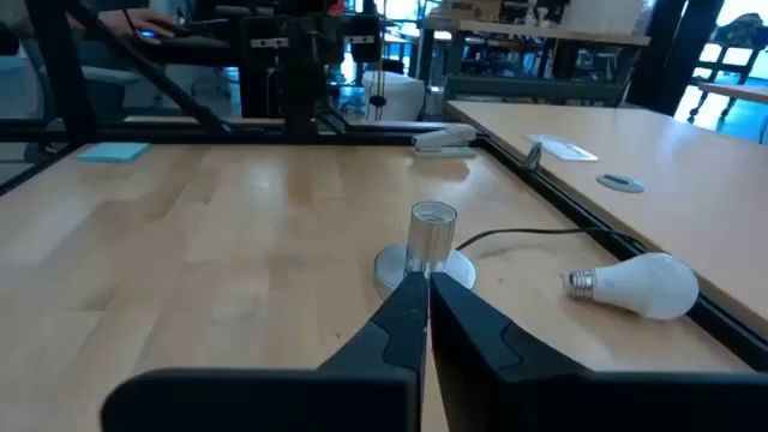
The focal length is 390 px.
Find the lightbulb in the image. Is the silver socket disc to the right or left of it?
Left.

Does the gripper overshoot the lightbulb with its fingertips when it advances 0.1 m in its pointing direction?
No.

